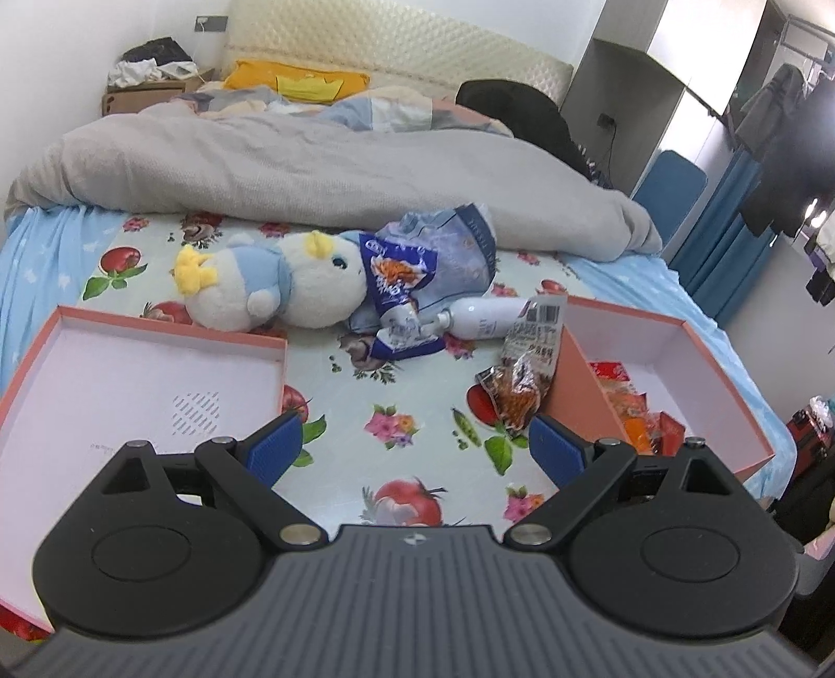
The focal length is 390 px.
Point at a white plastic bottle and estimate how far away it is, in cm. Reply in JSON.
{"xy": [474, 316], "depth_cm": 52.0}
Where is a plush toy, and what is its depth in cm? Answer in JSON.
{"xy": [308, 281], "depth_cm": 42.2}
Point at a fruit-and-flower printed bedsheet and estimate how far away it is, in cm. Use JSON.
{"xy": [404, 443], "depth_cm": 39.7}
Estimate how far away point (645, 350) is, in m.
0.610
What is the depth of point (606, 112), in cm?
189.4
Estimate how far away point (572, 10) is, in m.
1.476
